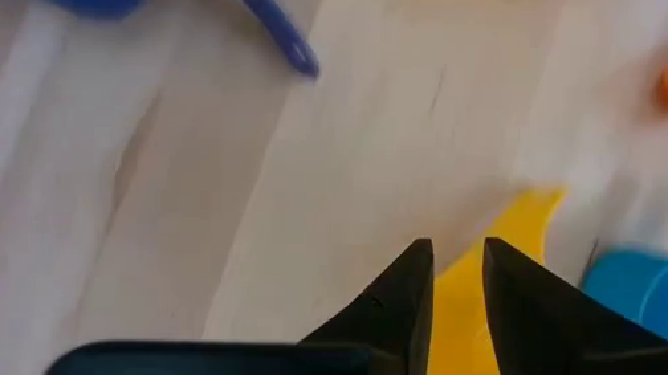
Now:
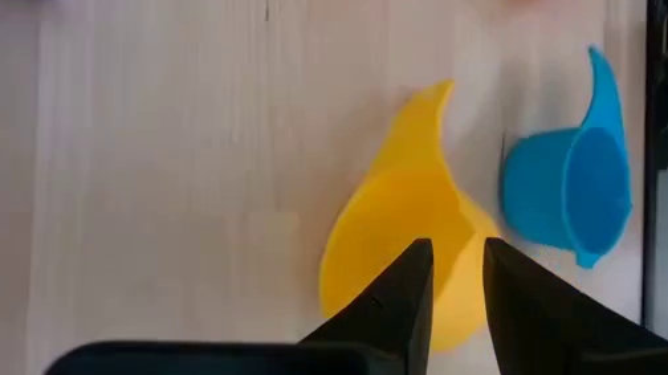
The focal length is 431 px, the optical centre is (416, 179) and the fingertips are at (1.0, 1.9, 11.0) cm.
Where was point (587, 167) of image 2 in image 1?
out of view
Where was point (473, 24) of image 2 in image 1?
[599, 134]
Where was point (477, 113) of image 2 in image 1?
[580, 215]
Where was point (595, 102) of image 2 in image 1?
out of view
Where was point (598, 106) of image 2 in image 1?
out of view
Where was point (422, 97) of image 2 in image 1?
[536, 192]
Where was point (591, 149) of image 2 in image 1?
out of view
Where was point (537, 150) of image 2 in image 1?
[626, 266]
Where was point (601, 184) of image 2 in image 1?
out of view
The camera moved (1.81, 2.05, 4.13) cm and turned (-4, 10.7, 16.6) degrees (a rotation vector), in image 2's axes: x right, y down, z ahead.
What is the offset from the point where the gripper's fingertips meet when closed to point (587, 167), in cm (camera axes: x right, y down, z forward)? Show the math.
Same point in image 1: out of view, so can't triangulate
Estimated depth: about 29.5 cm
Right of the camera = (x - centre x) * depth / focal length = (587 - 416) * 29.5 / 431 = 11.7 cm
Down from the camera = (y - centre y) * depth / focal length = (167 - 179) * 29.5 / 431 = -0.8 cm
Offset = (right, down, depth) - fingertips = (11.7, -0.8, 29.5) - (1.0, 1.9, 11.0) = (10.7, -2.7, 18.5) cm
Between the fingers? no
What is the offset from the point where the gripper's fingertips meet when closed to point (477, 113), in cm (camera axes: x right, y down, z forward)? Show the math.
Same point in image 1: (580, 215)
Lens distortion: small
Without the rotation = (580, 215) rotated by (4, -10.7, -16.6) degrees = (493, 149)
Shift in y = 149 - 113 = 36 px
Pixels from centre = 149 - 179 = -30 px
Depth = (focal length * move down - pixels from centre * move ahead) / shift = (431 * 2.05 - (-30) * 4.13) / 36 = (883.55 - (-123.9)) / 36 = 1007.45 / 36 = 28.0 cm
Right of the camera = (x - centre x) * depth / focal length = (477 - 416) * 28.0 / 431 = 4.0 cm
Down from the camera = (y - centre y) * depth / focal length = (113 - 179) * 28.0 / 431 = -4.3 cm
Offset = (right, down, depth) - fingertips = (4.0, -4.3, 28.0) - (1.0, 1.9, 11.0) = (3.0, -6.2, 17.0) cm
Between the fingers? no
